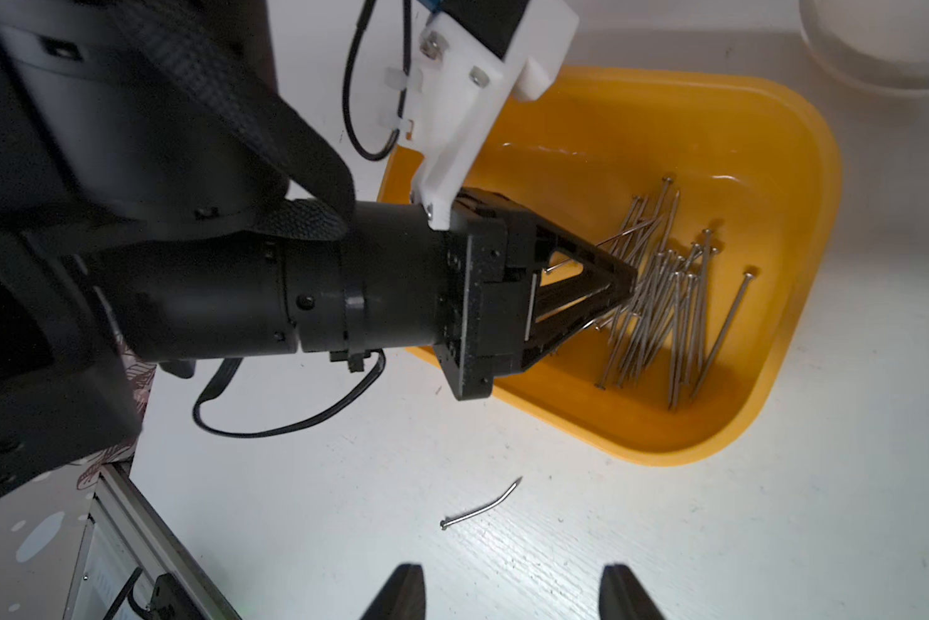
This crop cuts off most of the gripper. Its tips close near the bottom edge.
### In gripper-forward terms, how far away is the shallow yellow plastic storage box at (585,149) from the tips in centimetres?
23.5 cm.

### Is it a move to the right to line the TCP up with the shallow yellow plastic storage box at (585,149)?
Yes.

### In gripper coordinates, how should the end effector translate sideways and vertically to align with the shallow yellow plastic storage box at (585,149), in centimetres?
Right 4.7 cm, up 7.1 cm.

